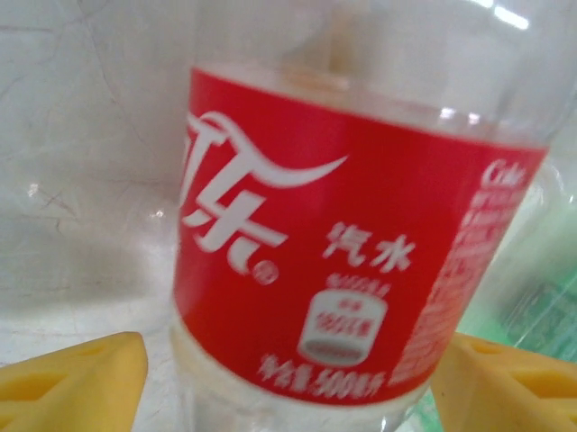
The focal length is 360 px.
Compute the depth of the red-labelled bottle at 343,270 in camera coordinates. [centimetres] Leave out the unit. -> 5.1
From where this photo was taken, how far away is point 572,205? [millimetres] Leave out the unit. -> 148
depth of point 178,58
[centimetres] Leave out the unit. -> 8.2
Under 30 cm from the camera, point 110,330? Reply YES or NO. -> YES.
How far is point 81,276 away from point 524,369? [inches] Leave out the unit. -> 4.3
